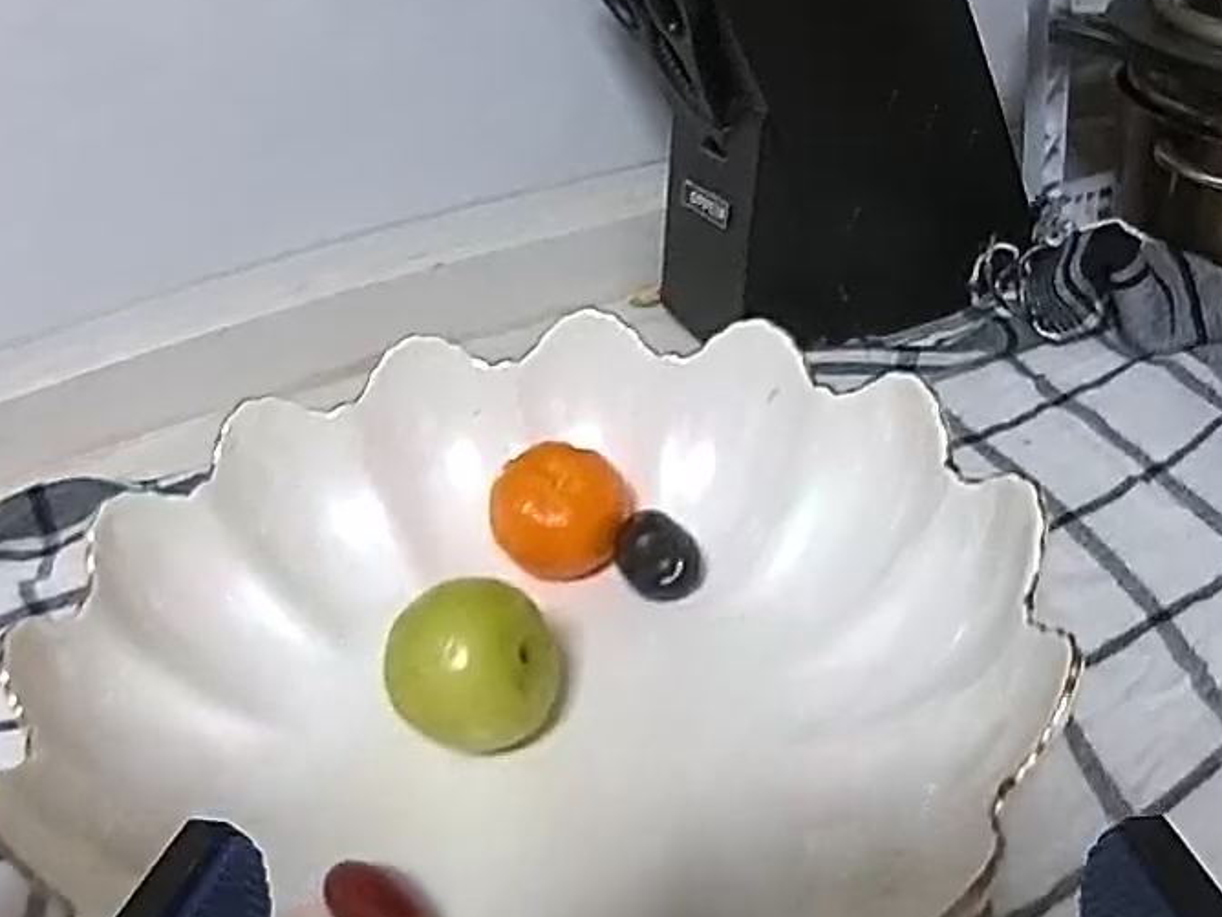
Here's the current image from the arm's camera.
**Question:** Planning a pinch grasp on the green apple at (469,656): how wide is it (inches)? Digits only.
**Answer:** 2.0

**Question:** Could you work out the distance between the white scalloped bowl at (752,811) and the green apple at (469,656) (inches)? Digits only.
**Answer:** 3.4

